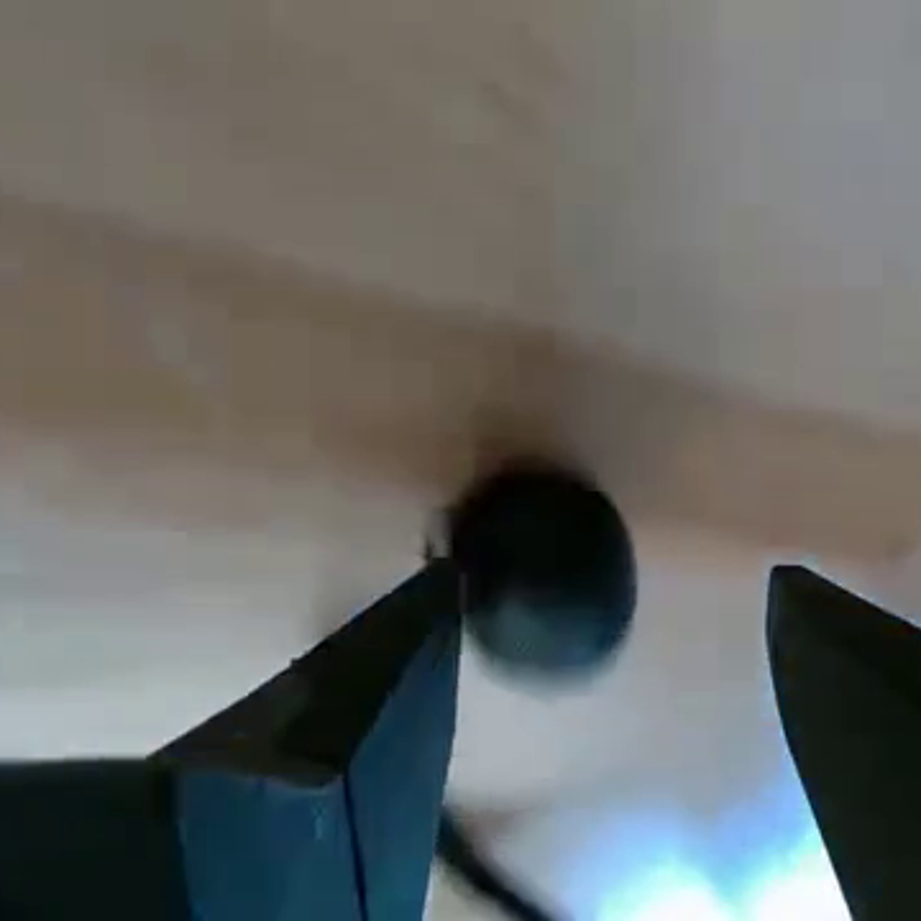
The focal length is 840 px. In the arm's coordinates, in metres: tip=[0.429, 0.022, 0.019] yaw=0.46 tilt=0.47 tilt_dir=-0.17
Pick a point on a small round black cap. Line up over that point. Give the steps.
Small round black cap: pixel (543, 569)
Where the gripper would land: (593, 542)
Error right in the picture ≈ -0.008 m
Error up in the picture ≈ -0.001 m
Picture right, in the arm's axes = (cos(yaw), sin(yaw)) = (cos(0.46), sin(0.46)) = (0.896, 0.444)
Picture up, in the arm's axes = (-sin(yaw), cos(yaw)) = (-0.444, 0.896)
Move = error right × picture right + error up × picture up = -0.008 × (0.896, 0.444) + (-0.001) × (-0.444, 0.896) = (-0.007, -0.004) m
Target = tip + move = (0.429, 0.022) + (-0.007, -0.004) = (0.422, 0.018) m
Distance to move = √((-0.007)² + (-0.004)²) = 0.008 m
Lined up before moving (within 0.02 m)? 0.008 < 0.02, so yes
